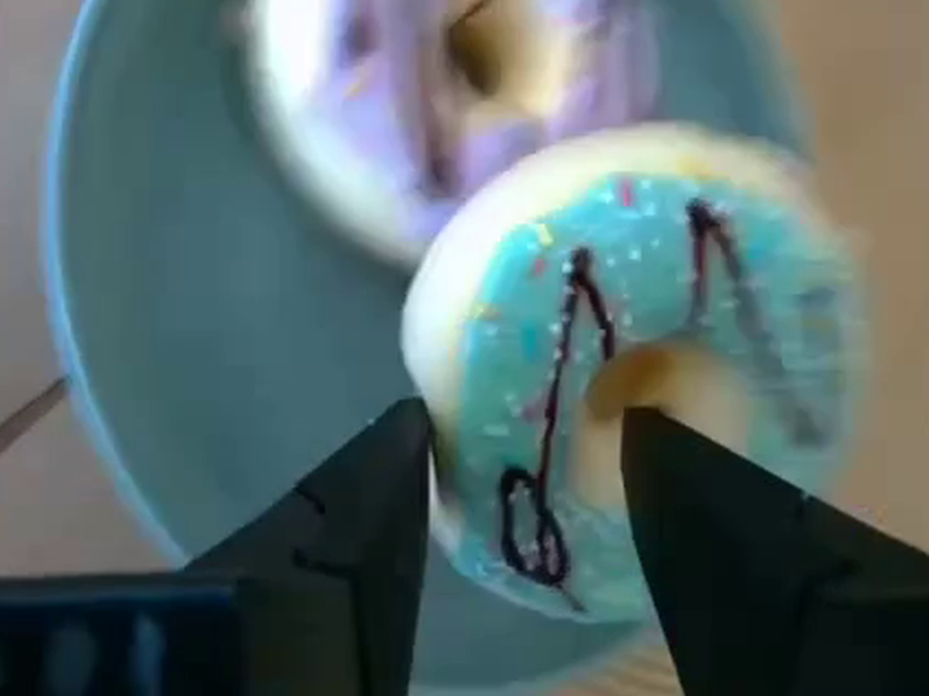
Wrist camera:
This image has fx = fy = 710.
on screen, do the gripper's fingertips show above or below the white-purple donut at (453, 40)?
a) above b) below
b
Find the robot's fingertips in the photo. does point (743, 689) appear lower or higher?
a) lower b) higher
a
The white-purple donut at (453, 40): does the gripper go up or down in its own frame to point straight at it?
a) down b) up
b
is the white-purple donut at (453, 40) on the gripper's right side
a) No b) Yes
a
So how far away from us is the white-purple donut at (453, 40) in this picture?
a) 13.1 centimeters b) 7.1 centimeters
a
